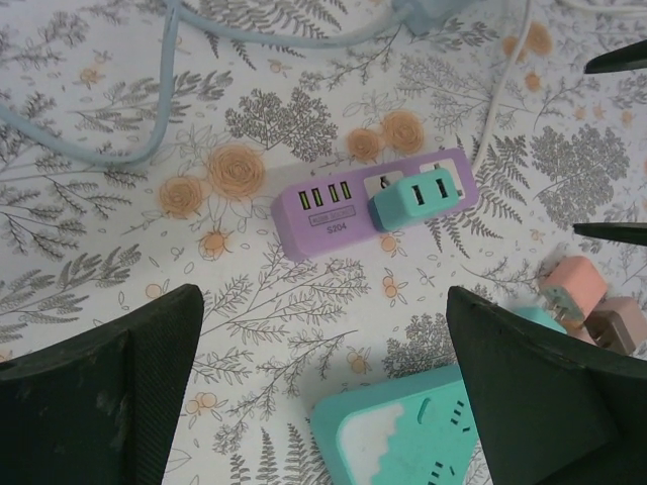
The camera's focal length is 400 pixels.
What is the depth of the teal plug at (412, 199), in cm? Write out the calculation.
Physical size ≈ 5.7 cm
Edges: (371, 213), (454, 185)
Size in the image = sqrt((454 - 371)^2 + (213 - 185)^2) = 88 px
Depth = focal length * physical size / size in the image = 400 * 5.7 / 88 = 25.9 cm
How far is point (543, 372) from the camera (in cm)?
8.1
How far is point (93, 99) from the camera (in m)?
0.257
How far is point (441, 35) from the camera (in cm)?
37.0
